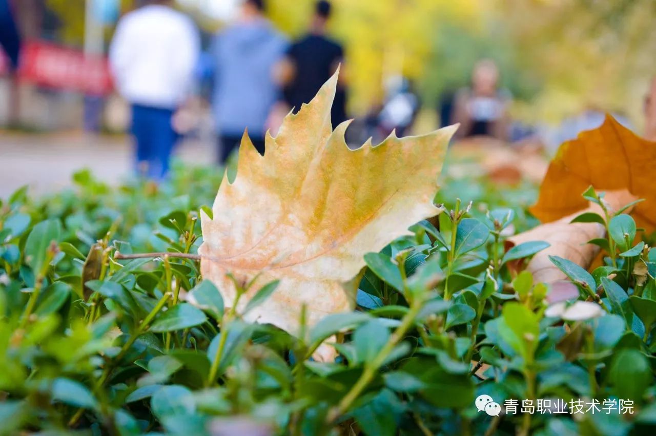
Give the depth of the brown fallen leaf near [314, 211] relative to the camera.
about 47.1 centimetres
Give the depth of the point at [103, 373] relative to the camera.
about 43.3 centimetres
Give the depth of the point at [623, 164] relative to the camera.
about 60.4 centimetres
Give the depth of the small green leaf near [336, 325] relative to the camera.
about 40.6 centimetres
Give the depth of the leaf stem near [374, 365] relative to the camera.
about 38.2 centimetres
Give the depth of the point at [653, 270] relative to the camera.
about 51.2 centimetres
